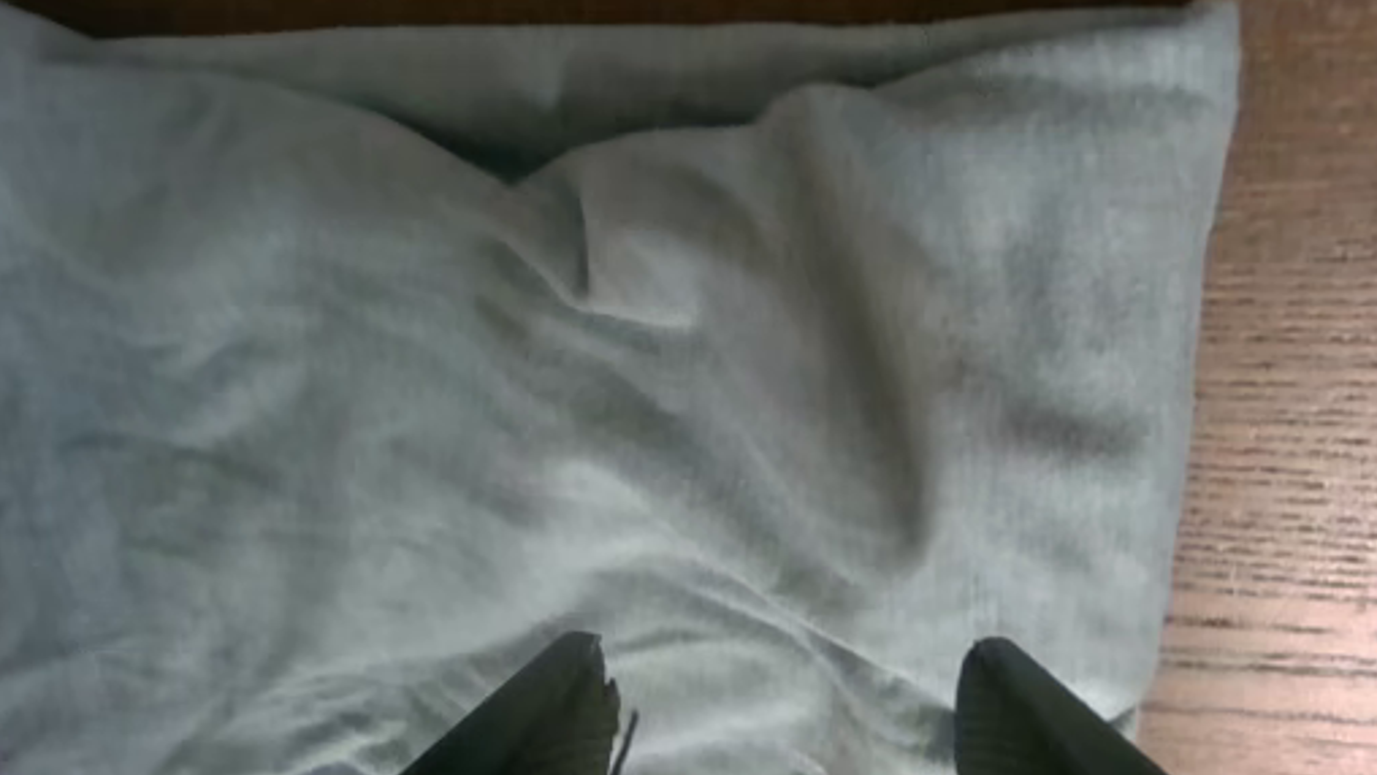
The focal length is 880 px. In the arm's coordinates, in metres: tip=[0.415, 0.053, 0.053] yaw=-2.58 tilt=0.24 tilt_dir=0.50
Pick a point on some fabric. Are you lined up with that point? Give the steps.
Fabric: pixel (478, 337)
Where the gripper would land: (831, 526)
Offset right in the image ≈ -0.058 m
Offset up in the image ≈ 0.019 m
Image right, in the arm's axes = (cos(yaw), sin(yaw)) = (cos(-2.58), sin(-2.58)) = (-0.846, -0.533)
Image up, in the arm's axes = (-sin(yaw), cos(yaw)) = (0.533, -0.846)
Move = offset right × image right + offset up × image up = -0.058 × (-0.846, -0.533) + 0.019 × (0.533, -0.846) = (0.059, 0.015) m
Target = tip + move = (0.415, 0.053) + (0.059, 0.015) = (0.474, 0.068) m
Distance to move = √(0.059² + 0.015²) = 0.061 m
Lined up (within 0.02 m)? 0.061 ≥ 0.02, so no
